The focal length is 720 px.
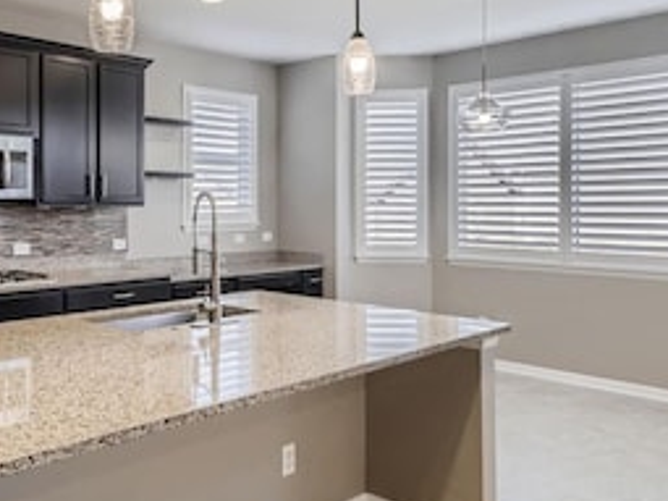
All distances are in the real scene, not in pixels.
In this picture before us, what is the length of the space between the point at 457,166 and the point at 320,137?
1.10m

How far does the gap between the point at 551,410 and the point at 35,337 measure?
3.68 m

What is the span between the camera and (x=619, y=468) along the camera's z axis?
4087 mm

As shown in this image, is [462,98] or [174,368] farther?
[462,98]

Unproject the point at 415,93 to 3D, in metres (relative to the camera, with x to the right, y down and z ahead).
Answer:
(0.59, -1.31, 6.16)

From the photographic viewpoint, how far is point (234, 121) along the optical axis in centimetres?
593

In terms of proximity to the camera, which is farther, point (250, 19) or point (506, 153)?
point (506, 153)

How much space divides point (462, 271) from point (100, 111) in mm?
3205

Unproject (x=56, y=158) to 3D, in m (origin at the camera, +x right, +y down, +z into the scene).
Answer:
(-1.75, -0.58, 4.21)

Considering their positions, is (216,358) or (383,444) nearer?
(216,358)

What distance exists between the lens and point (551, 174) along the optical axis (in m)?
5.76

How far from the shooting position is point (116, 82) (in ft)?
15.0

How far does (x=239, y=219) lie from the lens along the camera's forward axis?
19.7 ft

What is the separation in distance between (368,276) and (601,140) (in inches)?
76.6

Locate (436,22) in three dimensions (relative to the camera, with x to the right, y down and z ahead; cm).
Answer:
(63, -156, 510)

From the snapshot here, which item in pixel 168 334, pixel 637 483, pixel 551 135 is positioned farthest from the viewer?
pixel 551 135

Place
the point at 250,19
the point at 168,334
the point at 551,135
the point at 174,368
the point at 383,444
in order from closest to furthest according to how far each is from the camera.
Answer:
the point at 174,368 → the point at 168,334 → the point at 383,444 → the point at 250,19 → the point at 551,135

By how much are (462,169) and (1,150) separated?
3.68m

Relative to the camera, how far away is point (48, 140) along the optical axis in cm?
416

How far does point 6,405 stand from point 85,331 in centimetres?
89

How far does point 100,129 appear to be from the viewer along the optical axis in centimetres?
448

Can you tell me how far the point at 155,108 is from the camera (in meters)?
5.22

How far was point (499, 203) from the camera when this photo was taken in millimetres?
5990
